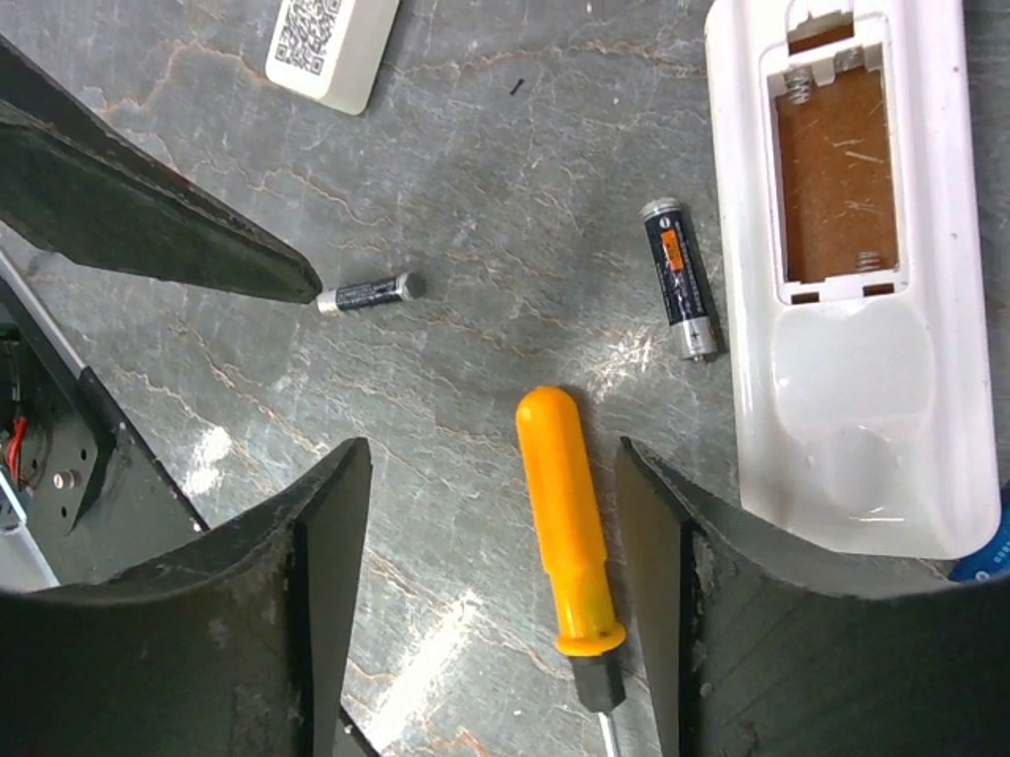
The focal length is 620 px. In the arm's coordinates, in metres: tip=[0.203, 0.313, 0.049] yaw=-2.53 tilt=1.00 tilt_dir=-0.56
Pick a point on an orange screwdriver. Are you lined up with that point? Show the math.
Orange screwdriver: at (565, 521)
Going straight down, the gripper lands at: (543, 444)
Offset right in the picture: about 0.007 m
Offset up in the picture: about -0.022 m
Picture right, in the arm's axes = (cos(yaw), sin(yaw)) = (cos(-2.53), sin(-2.53)) = (-0.819, -0.574)
Picture up, in the arm's axes = (-sin(yaw), cos(yaw)) = (0.574, -0.819)
Move = offset right * picture right + offset up * picture up = 0.007 * (-0.819, -0.574) + (-0.022) * (0.574, -0.819) = (-0.018, 0.014) m
New position = tip + move = (0.203, 0.313) + (-0.018, 0.014) = (0.185, 0.327) m
Distance to move = sqrt((-0.018)^2 + 0.014^2) = 0.023 m
Lined up (within 0.02 m)? 0.023 >= 0.02, so no
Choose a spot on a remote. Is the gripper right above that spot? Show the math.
Remote: at (931, 316)
Going straight down, the gripper lands at: (543, 444)
Offset right in the picture: about 0.090 m
Offset up in the picture: about 0.029 m
Picture right, in the arm's axes = (cos(yaw), sin(yaw)) = (cos(-2.53), sin(-2.53)) = (-0.819, -0.574)
Picture up, in the arm's axes = (-sin(yaw), cos(yaw)) = (0.574, -0.819)
Move = offset right * picture right + offset up * picture up = 0.090 * (-0.819, -0.574) + 0.029 * (0.574, -0.819) = (-0.057, -0.075) m
New position = tip + move = (0.203, 0.313) + (-0.057, -0.075) = (0.146, 0.238) m
Distance to move = sqrt((-0.057)^2 + (-0.075)^2) = 0.094 m
Lined up (within 0.02 m)? 0.094 >= 0.02, so no
